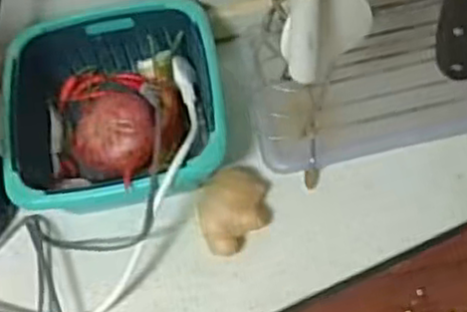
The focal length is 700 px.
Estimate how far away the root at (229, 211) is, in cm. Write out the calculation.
Edge pixels: (232, 165), (232, 255)
Actual size: about 8.3 cm
Apparent size = 255 - 165 = 90 px
Depth = focal length * actual size / apparent size = 700 * 8.3 / 90 = 64.6 cm
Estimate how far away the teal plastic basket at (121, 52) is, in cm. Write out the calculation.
Edge pixels: (3, 105), (225, 105)
Actual size: about 21.5 cm
Apparent size = 225 - 3 = 222 px
Depth = focal length * actual size / apparent size = 700 * 21.5 / 222 = 67.8 cm
